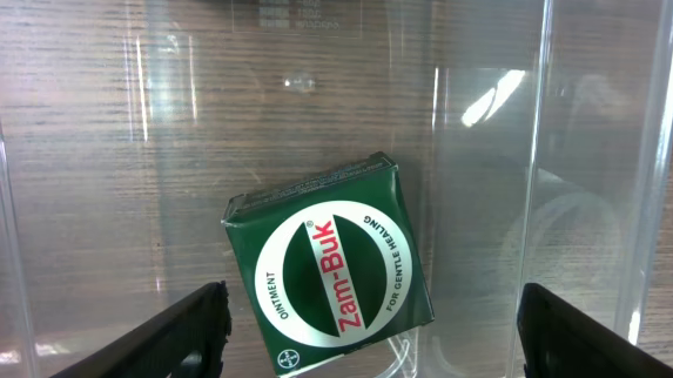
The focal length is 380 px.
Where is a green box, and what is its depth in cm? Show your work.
Pixel: (320, 231)
Edges: (247, 291), (414, 239)
Span in pixels = sqrt((414 - 247)^2 + (291 - 239)^2) = 175 px
True span ≈ 5.7 cm
Depth = focal length * true span / span in pixels = 380 * 5.7 / 175 = 12.4 cm
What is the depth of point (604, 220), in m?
0.190
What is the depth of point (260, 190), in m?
0.153
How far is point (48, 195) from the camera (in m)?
0.139
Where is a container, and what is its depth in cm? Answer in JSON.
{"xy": [186, 98], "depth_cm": 14.3}
